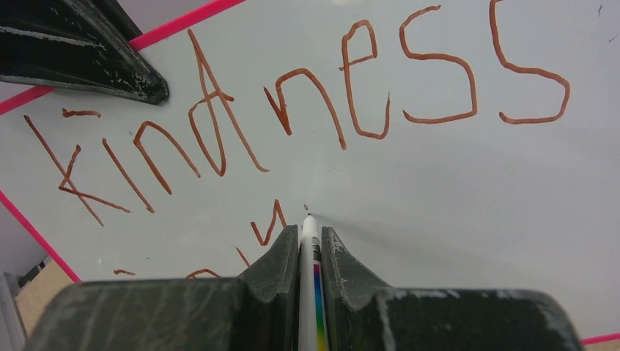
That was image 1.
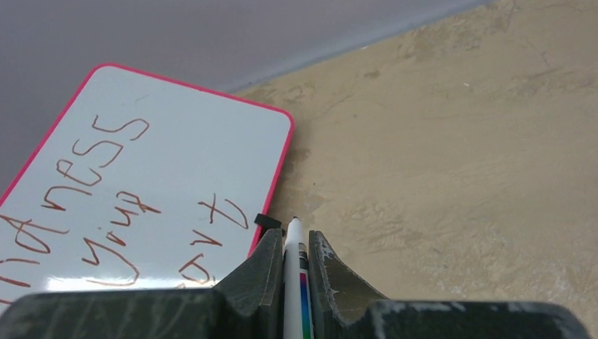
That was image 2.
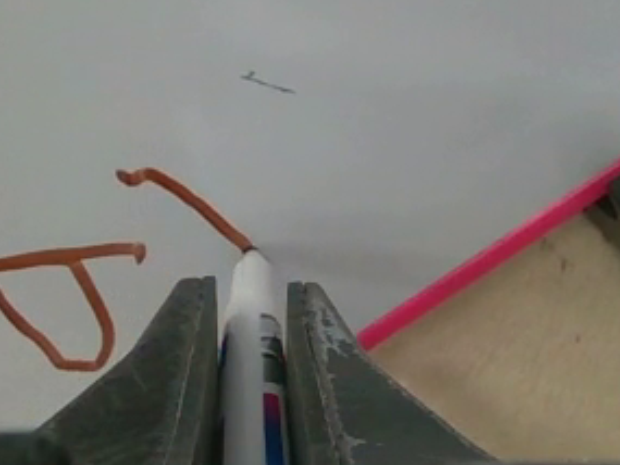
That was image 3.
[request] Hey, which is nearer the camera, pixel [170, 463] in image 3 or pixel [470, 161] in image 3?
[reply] Pixel [170, 463] in image 3
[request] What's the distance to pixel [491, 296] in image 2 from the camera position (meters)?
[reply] 0.317 m
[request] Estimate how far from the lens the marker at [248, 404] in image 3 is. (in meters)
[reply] 0.115 m
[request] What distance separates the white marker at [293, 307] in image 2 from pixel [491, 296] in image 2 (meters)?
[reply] 0.289 m
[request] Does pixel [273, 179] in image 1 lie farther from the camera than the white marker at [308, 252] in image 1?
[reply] Yes
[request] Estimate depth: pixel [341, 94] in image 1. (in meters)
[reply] 0.163 m
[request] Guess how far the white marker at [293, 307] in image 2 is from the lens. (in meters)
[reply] 0.099 m
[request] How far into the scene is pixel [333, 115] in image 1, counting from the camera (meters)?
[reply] 0.168 m
